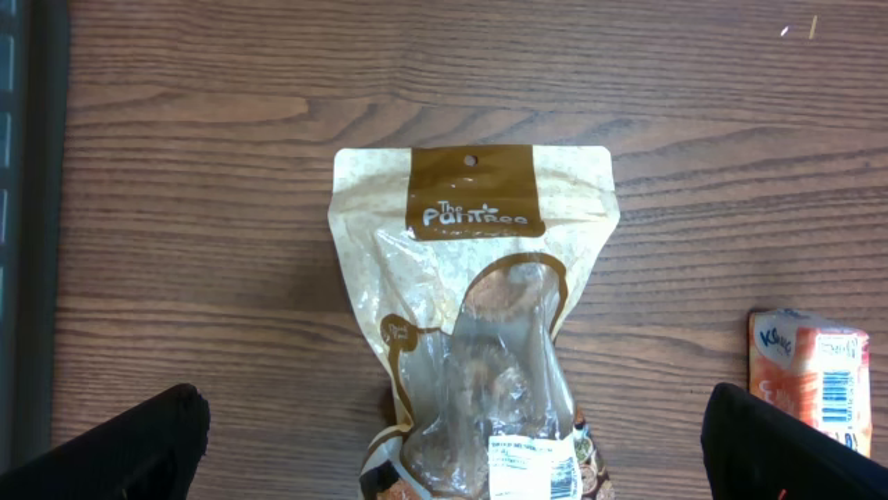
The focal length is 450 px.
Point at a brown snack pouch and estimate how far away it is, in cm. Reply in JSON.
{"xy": [473, 227], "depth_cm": 22.7}
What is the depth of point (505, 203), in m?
0.235
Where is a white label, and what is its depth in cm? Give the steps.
Position in the image: (534, 467)
Edges: (489, 468), (577, 468)
Size in pixels = 577 − 489 = 88 px
Physical size ≈ 4.5 cm
Depth = focal length × physical size / size in pixels = 450 × 4.5 / 88 = 23.0 cm
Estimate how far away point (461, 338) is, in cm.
23.2
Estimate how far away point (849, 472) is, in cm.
5.5
